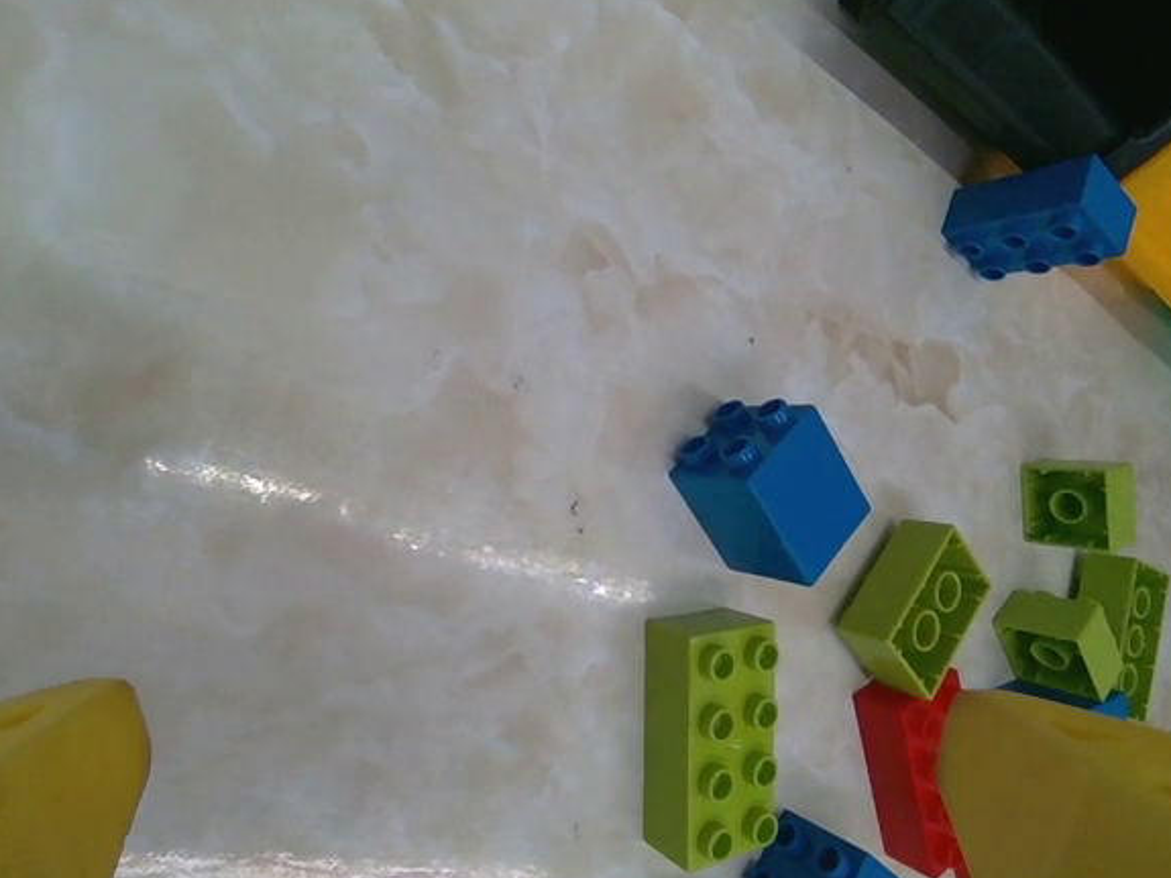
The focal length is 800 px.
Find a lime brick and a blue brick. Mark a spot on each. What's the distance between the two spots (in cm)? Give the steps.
Lime brick: pixel (709, 661), depth ≈ 20.9 cm
Blue brick: pixel (1068, 212), depth ≈ 25.5 cm
Gap across the image ≈ 18.1 cm
Depth gap = 25.5 − 20.9 = 4.6 cm
Distance = √(gap across the image² + depth gap²) = √(18.1² + 4.6²) = 18.7 cm
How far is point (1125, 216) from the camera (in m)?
0.263
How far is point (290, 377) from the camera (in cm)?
17.6
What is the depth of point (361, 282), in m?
0.184
